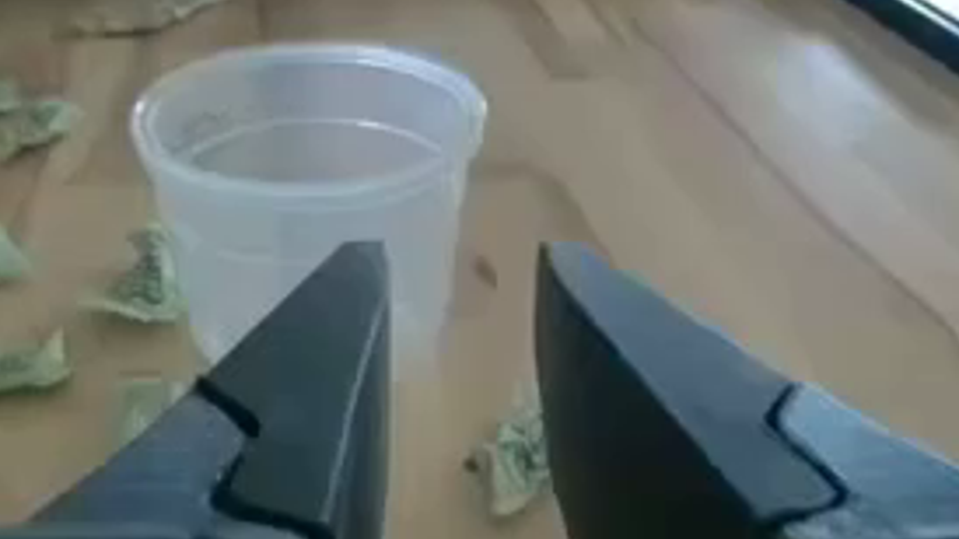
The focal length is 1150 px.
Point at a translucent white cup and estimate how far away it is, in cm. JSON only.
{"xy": [302, 138], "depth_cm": 39.3}
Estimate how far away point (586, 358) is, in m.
0.087
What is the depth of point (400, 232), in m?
0.312
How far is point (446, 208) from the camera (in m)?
0.322
